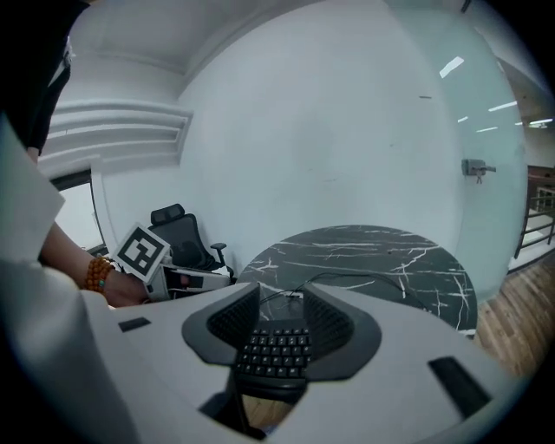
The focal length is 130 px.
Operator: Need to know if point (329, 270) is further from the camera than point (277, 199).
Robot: no
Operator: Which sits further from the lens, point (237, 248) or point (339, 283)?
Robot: Probably point (237, 248).
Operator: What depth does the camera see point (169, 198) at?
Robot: Somewhere near 1.368 m.
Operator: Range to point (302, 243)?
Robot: 0.665 m or so.
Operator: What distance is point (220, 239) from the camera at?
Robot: Close to 1.370 m.
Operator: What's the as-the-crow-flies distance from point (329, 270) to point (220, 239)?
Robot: The distance is about 1.264 m.
